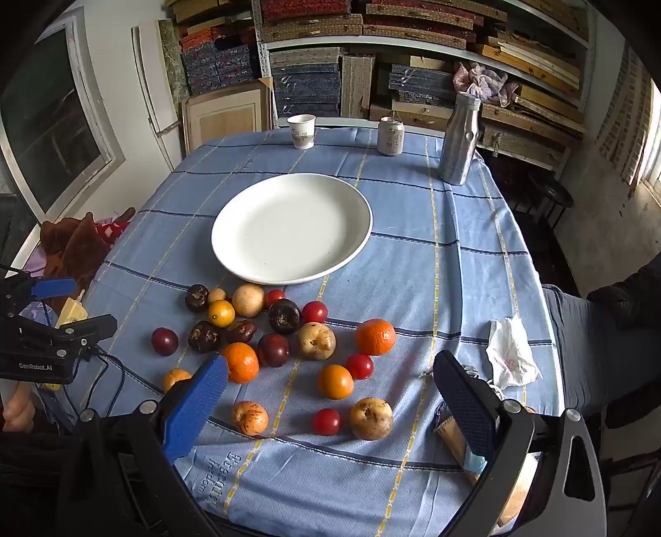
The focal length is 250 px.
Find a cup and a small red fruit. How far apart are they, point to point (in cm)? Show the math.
Cup: pixel (301, 124), depth ≈ 53.9 cm
Small red fruit: pixel (359, 364), depth ≈ 26.0 cm
Gap in the image plane ≈ 48.9 cm
Depth gap = 53.9 - 26.0 = 27.9 cm
Total distance = sqrt(gap in the image plane^2 + depth gap^2) = sqrt(48.9^2 + 27.9^2) = 56.3 cm
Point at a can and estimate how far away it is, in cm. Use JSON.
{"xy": [391, 129], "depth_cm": 50.5}
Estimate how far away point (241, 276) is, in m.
0.318
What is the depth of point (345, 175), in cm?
51.3
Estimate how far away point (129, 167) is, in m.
1.001
